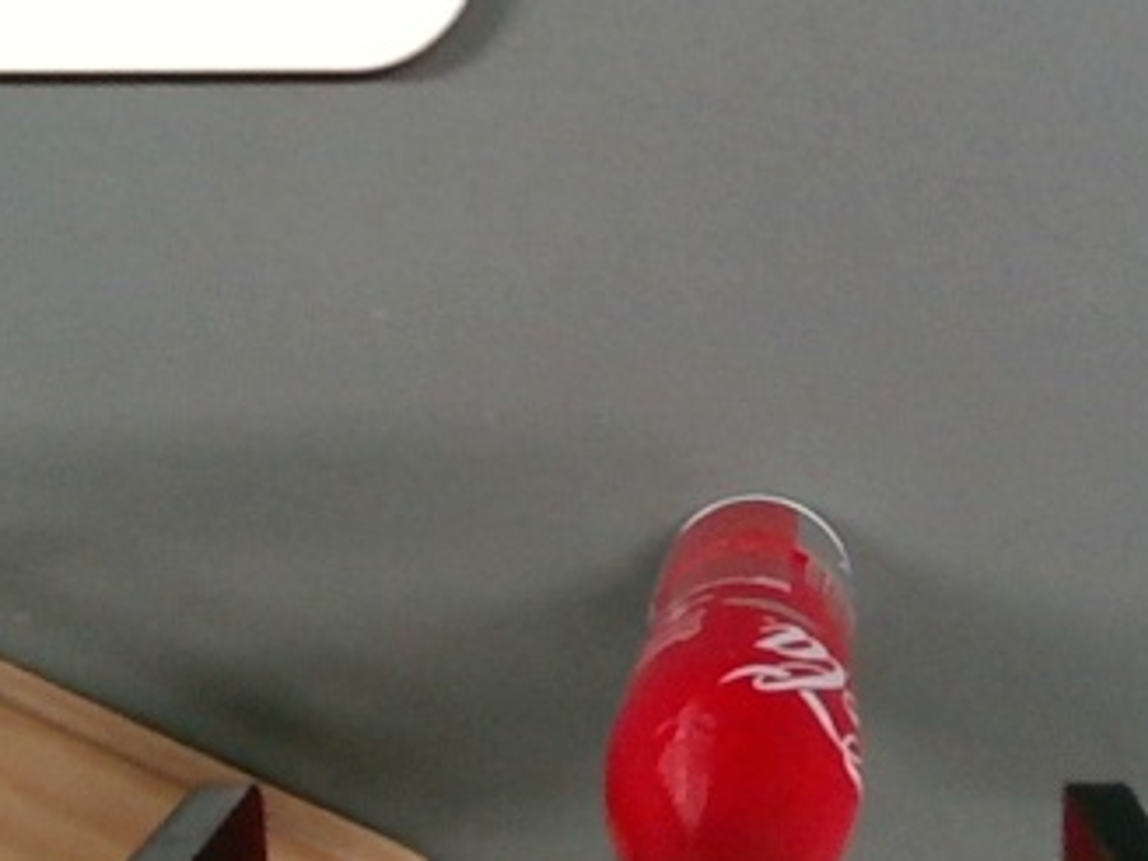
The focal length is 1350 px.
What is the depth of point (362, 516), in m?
0.38
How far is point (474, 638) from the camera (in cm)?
38.7
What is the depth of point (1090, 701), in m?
0.38
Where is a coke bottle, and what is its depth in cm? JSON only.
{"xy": [736, 848], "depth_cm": 23.8}
